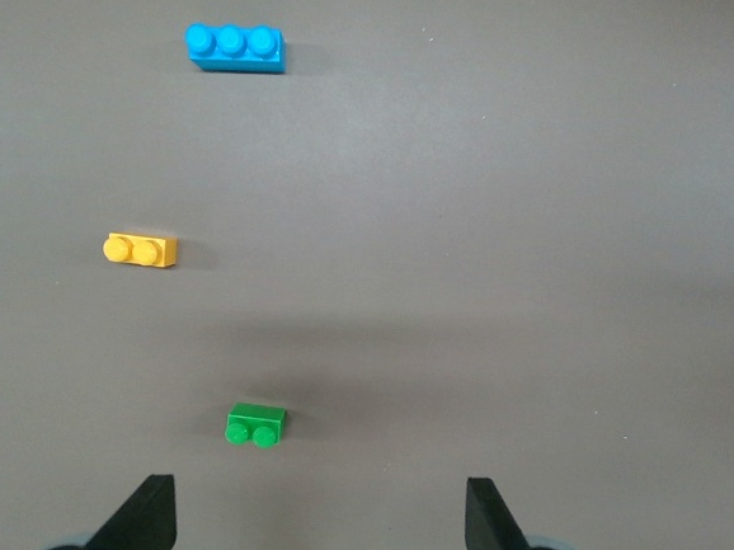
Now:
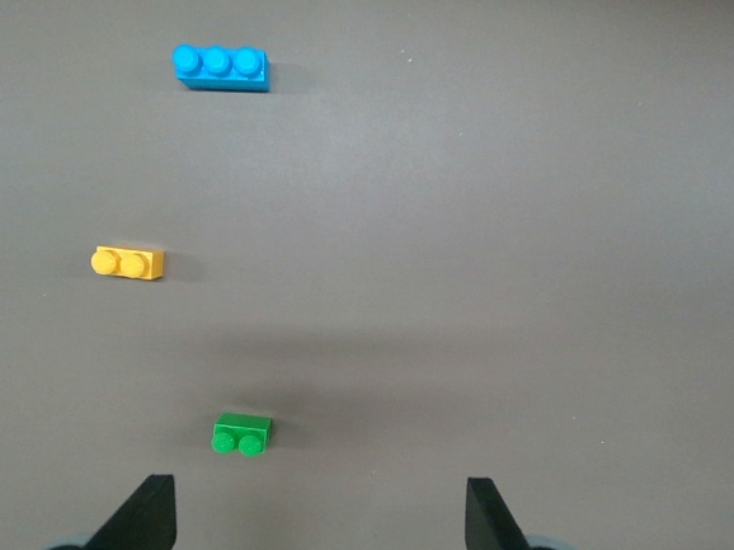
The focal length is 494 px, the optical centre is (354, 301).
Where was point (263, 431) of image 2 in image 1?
[277, 422]
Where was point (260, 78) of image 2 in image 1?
[276, 58]
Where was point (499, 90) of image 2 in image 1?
[524, 71]
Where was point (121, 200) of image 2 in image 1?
[133, 185]
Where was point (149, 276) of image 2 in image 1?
[161, 263]
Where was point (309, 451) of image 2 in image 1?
[324, 442]
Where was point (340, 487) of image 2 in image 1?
[356, 479]
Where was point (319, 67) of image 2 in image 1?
[336, 48]
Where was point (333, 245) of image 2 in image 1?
[350, 233]
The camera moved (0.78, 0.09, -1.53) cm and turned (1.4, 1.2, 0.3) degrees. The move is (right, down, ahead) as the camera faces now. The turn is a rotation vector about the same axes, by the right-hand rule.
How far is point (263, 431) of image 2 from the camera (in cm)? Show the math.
In image 1: (277, 422)
Lens distortion: small
Without the rotation = (277, 422) rotated by (-1.4, -1.2, -0.3) degrees = (267, 436)
Parallax in y = 436 - 431 = 5 px, too small to triangulate
Depth: about 59.5 cm
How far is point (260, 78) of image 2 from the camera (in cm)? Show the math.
In image 1: (276, 58)
Lens distortion: small
Without the rotation = (276, 58) rotated by (-1.4, -1.2, -0.3) degrees = (265, 72)
Parallax in y = 72 - 78 = -6 px, too small to triangulate
Depth: about 52.9 cm
